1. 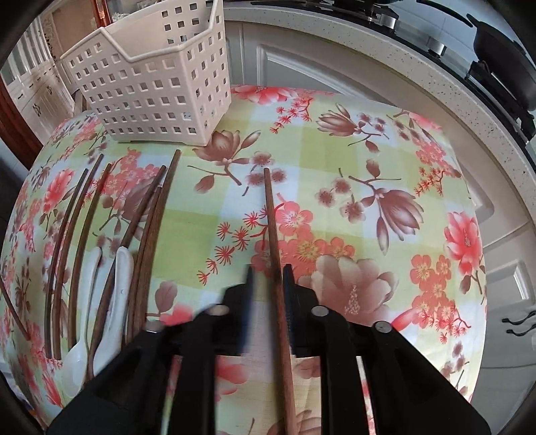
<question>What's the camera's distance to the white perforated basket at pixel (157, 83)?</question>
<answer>11.7 cm.</answer>
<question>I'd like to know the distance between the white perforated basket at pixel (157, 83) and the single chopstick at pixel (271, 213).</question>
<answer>14.0 cm.</answer>
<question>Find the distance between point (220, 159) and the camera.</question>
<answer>17.9 cm.</answer>
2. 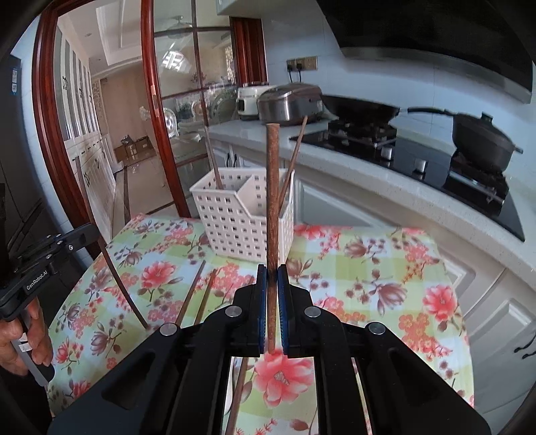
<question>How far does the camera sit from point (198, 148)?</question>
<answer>138.7 cm.</answer>
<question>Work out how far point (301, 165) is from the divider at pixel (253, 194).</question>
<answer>30.7 cm.</answer>
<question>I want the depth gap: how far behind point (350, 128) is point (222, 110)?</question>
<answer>72.6 cm.</answer>
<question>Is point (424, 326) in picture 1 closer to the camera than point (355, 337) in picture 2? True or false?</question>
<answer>False.</answer>
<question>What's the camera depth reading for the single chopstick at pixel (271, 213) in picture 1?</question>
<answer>15.7 cm.</answer>
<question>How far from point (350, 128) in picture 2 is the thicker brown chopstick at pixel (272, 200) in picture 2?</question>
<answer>68.8 cm.</answer>
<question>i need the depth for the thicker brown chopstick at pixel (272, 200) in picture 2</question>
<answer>10.6 cm.</answer>
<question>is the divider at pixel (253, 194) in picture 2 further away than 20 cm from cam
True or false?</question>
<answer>True.</answer>
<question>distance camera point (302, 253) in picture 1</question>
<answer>14.5 cm.</answer>
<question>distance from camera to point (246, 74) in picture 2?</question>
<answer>125.8 cm.</answer>
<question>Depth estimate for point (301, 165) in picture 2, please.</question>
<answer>61.0 cm.</answer>
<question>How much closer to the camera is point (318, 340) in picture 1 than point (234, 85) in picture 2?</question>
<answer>125.9 cm.</answer>
